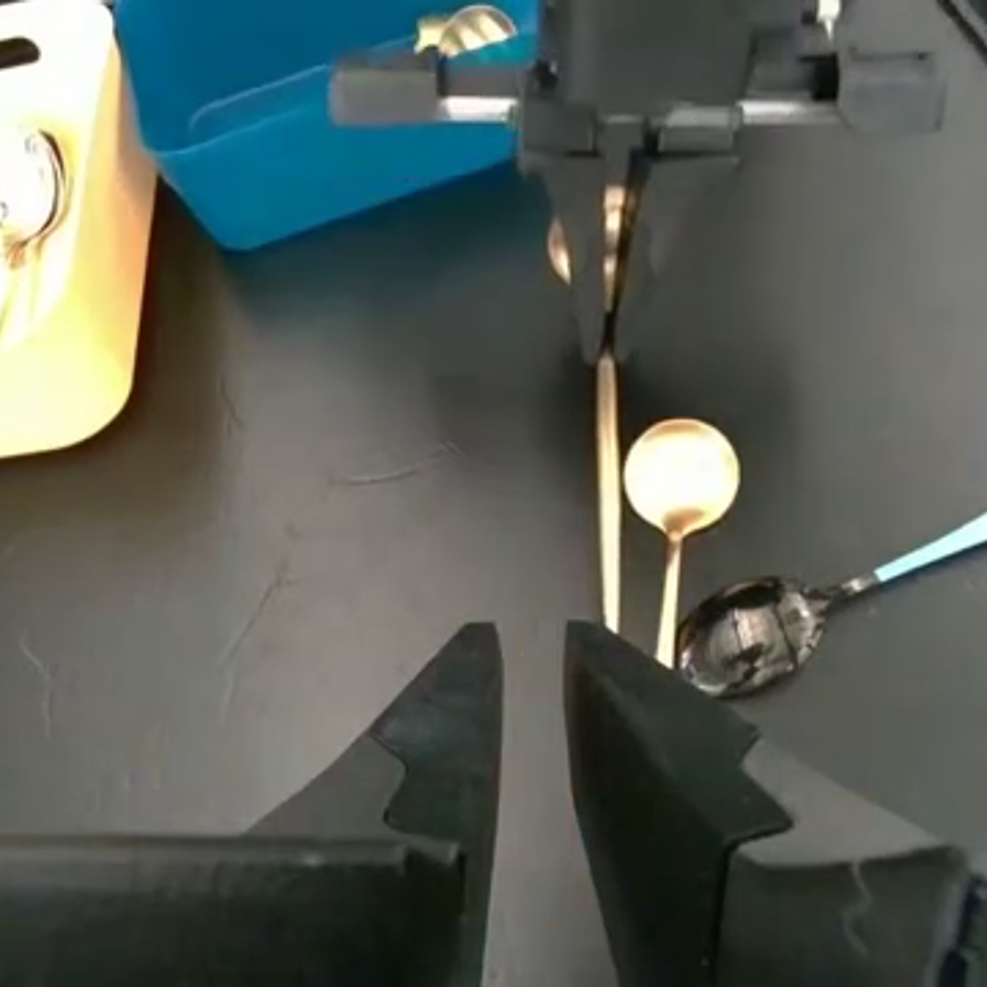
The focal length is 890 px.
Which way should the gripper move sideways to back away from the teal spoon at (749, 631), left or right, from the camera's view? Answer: left
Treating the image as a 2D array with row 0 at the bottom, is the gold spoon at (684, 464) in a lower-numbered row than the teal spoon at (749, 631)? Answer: no
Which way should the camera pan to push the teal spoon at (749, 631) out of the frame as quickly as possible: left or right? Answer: left
